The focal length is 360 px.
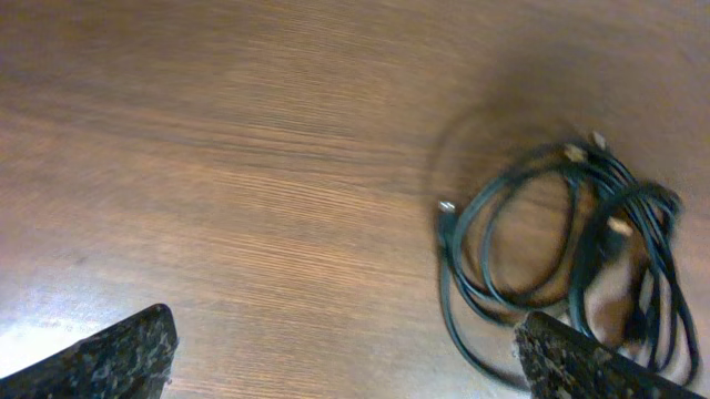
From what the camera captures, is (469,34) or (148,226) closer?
(148,226)

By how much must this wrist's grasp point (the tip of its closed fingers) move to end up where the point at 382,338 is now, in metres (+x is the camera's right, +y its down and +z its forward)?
(0.021, 0.072, 0.180)

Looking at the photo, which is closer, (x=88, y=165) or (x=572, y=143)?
(x=88, y=165)

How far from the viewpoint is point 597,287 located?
28.6 cm

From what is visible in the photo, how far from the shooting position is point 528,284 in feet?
0.93

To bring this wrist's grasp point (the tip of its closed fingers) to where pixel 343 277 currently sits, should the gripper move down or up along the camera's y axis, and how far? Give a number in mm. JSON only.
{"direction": "down", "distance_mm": 26}

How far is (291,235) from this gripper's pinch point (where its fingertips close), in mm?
186

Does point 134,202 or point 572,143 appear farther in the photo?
point 572,143

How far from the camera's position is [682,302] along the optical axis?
0.29m

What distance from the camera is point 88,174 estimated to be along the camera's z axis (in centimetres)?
26.7

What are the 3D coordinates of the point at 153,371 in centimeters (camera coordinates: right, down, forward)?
(-4.8, 4.0, 8.4)

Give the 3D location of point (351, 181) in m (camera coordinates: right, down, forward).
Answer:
(-0.004, -0.015, 0.279)

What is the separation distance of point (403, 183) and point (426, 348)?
12.9 centimetres

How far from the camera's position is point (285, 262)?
27.3 cm

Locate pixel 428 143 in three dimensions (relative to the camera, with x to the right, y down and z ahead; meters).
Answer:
(0.057, -0.044, 0.283)

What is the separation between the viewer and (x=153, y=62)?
0.27m

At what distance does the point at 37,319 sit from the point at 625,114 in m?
0.48

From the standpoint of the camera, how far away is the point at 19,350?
260mm

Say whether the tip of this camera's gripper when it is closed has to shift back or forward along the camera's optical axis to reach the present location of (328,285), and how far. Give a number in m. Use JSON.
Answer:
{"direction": "forward", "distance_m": 0.179}

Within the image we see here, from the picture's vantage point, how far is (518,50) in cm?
29.1

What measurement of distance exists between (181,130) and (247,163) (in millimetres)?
56

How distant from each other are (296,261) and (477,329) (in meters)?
0.15

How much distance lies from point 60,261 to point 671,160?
48.7cm

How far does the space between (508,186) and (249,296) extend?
0.22 m

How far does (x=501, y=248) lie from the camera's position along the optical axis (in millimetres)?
283
